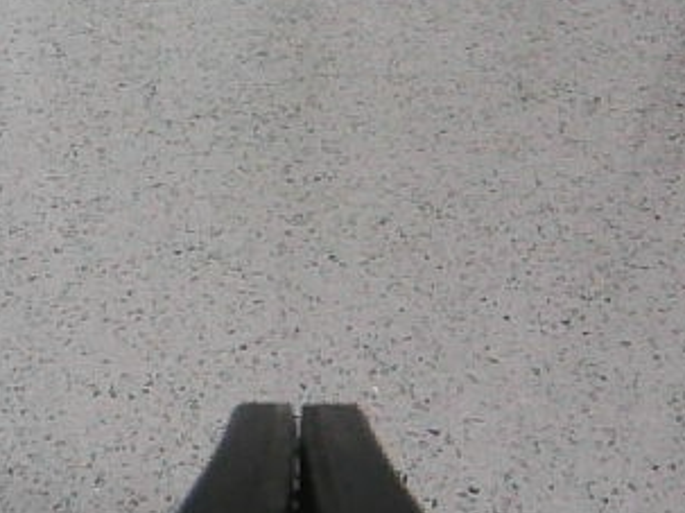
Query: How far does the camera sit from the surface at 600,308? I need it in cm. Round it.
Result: about 41 cm
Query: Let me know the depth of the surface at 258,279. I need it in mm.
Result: about 410 mm
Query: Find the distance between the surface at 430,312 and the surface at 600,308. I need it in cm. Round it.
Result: about 6 cm
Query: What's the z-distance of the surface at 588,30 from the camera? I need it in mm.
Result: about 533 mm
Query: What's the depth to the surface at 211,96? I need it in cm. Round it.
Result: about 48 cm
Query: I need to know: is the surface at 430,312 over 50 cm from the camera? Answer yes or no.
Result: no
